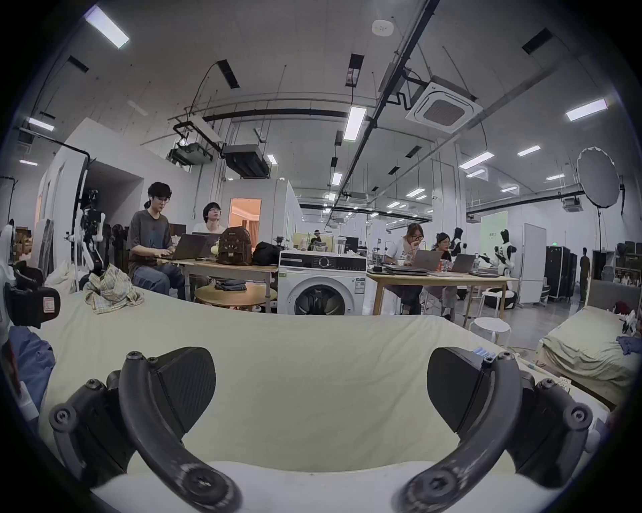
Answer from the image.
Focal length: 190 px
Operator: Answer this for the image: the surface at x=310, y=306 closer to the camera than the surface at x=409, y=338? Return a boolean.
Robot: false
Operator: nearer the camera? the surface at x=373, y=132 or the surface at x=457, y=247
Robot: surface at x=457, y=247
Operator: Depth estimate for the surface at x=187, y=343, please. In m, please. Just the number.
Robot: 0.44
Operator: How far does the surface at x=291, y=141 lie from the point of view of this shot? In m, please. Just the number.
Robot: 6.11
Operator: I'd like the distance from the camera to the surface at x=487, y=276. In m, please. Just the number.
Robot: 1.37
